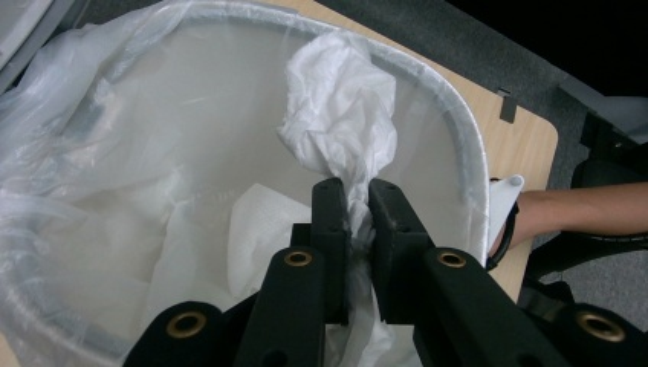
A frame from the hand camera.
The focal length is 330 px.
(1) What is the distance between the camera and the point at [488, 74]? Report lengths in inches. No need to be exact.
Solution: roughly 53in
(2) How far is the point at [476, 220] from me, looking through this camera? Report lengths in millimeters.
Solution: roughly 159mm
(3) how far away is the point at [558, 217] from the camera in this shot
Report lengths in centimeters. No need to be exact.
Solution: roughly 34cm
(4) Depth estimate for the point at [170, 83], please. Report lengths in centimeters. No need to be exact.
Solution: roughly 20cm
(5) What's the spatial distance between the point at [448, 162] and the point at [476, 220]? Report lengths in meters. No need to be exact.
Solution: roughly 0.04m
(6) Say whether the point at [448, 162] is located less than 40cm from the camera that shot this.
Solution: yes
